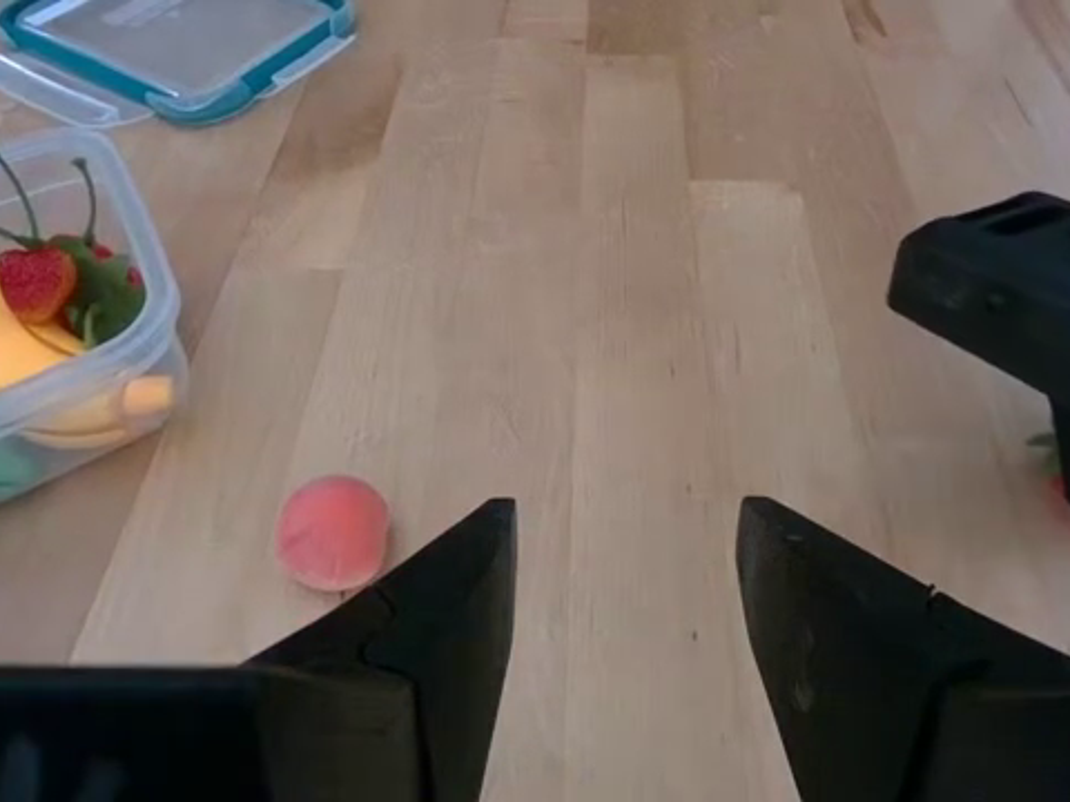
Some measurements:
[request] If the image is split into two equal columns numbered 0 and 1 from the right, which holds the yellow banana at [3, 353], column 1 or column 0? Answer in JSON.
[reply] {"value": "column 1"}
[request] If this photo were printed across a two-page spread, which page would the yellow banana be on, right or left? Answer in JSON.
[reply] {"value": "left"}
